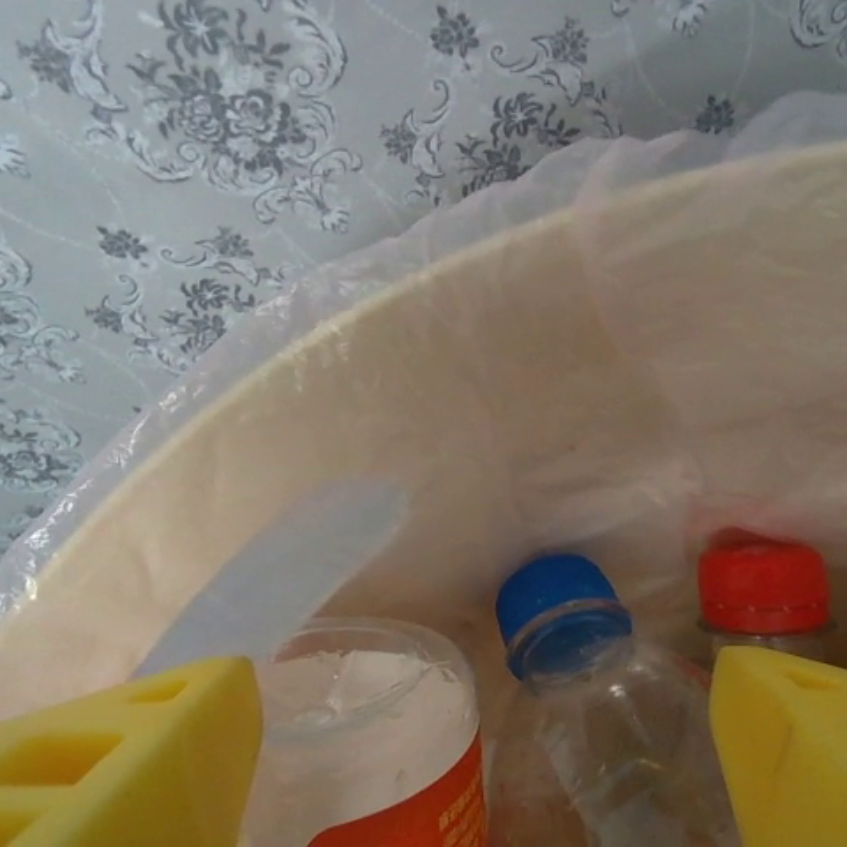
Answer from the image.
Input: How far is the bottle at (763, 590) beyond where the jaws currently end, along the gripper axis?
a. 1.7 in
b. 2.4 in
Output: b
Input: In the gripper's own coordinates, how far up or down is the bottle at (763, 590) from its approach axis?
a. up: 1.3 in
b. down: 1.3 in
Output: b
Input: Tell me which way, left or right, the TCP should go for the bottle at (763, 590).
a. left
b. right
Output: b
